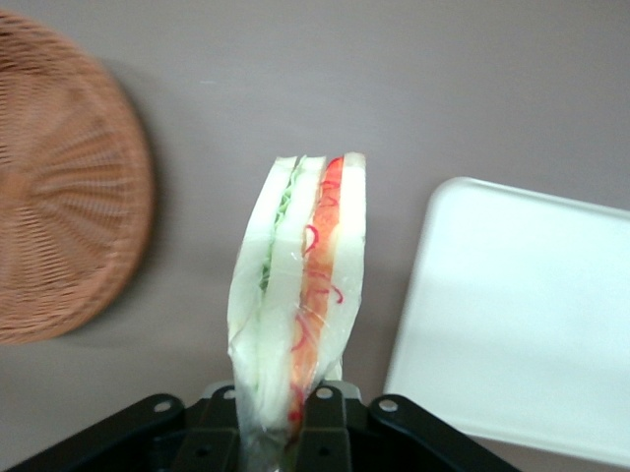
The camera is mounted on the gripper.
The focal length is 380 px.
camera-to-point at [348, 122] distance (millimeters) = 376
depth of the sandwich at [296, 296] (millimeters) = 154
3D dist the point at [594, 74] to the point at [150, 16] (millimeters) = 432
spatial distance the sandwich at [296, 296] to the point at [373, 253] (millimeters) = 249
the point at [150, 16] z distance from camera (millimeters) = 363
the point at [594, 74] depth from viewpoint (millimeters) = 369
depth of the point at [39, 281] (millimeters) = 389
